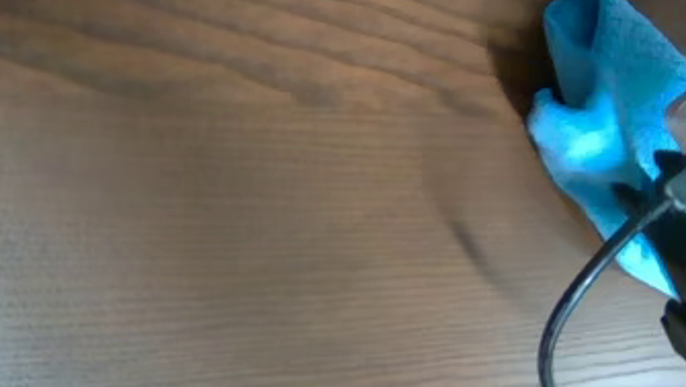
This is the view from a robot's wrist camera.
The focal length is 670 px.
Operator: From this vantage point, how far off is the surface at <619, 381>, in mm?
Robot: 438
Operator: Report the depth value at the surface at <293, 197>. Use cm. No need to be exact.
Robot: 30
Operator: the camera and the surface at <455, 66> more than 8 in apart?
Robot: yep
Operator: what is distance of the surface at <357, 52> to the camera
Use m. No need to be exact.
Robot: 0.30
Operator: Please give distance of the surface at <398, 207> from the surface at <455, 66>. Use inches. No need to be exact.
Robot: 3
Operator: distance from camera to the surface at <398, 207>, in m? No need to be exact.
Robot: 0.33
